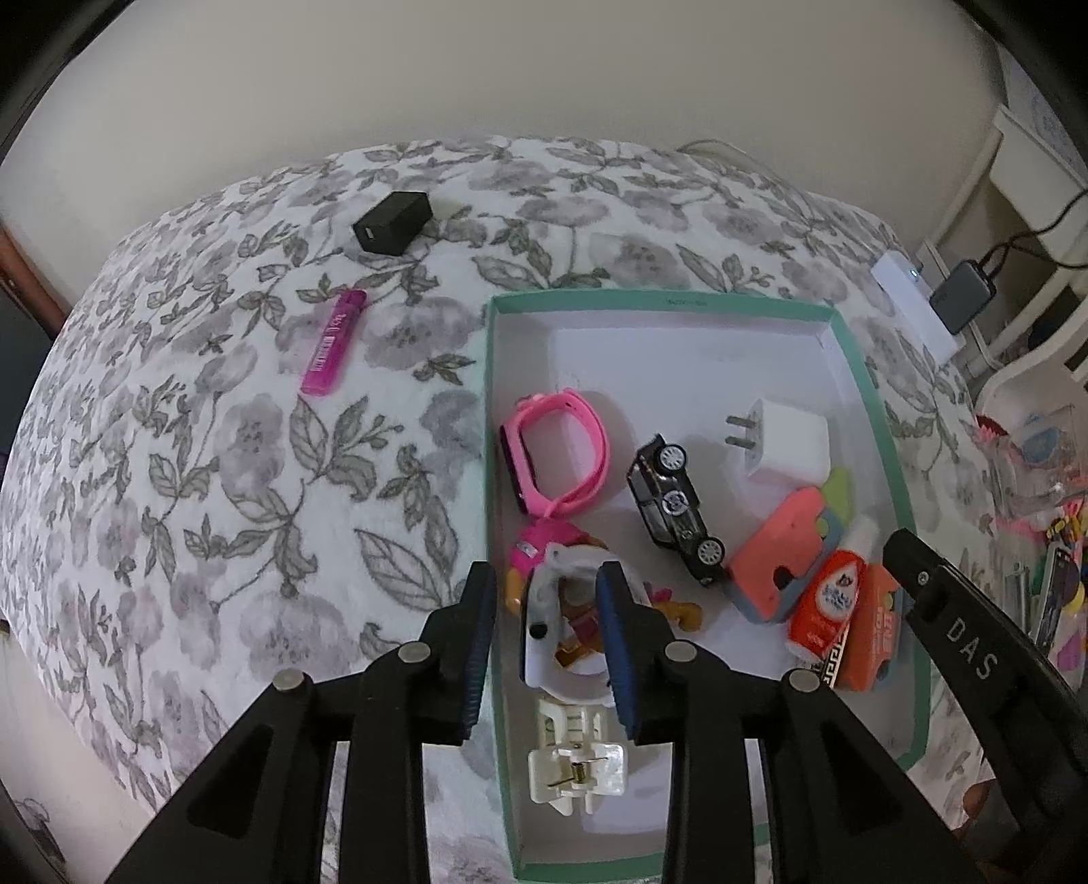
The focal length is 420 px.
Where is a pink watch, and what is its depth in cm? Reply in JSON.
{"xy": [530, 409], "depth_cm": 20.8}
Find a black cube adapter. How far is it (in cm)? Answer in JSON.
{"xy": [394, 222], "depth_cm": 25.8}
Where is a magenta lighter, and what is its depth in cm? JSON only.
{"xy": [323, 372], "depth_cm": 23.2}
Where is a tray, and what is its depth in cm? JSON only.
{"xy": [666, 363], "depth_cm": 23.7}
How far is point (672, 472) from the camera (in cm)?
17.7
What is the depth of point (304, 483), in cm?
21.6
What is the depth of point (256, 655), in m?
0.179
